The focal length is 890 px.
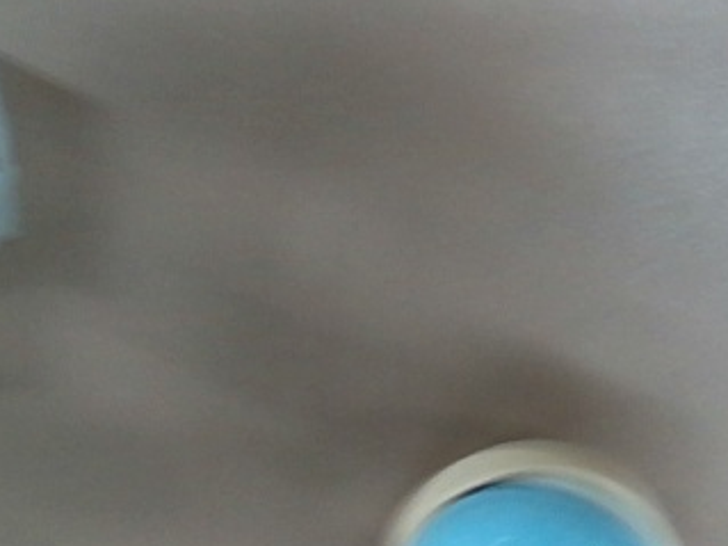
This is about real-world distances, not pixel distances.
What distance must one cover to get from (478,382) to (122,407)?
0.268 ft

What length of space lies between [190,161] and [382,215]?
0.043m

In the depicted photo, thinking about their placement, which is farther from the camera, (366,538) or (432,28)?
(366,538)

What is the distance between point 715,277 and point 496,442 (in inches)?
2.31

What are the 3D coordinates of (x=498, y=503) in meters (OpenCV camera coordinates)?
(0.027, 0.046, 0.179)

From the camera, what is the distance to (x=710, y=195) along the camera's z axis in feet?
0.585

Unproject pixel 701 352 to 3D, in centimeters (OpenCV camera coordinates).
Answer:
(7.2, 1.7, 18.5)

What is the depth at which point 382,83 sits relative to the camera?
18.2 centimetres

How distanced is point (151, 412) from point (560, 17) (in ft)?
0.409

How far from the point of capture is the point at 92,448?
20.8 cm

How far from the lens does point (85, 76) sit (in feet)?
0.622

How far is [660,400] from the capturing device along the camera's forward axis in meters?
0.189

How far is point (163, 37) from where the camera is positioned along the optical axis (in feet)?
0.610

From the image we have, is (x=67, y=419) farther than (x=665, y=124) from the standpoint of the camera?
Yes

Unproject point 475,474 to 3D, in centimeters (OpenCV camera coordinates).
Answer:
(2.4, 4.4, 19.2)

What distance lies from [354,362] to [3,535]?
9.8 centimetres

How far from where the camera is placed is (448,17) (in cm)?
17.8

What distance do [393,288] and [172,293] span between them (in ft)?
0.162

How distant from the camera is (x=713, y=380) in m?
0.186

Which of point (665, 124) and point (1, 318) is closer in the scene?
point (665, 124)

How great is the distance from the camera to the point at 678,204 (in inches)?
7.06
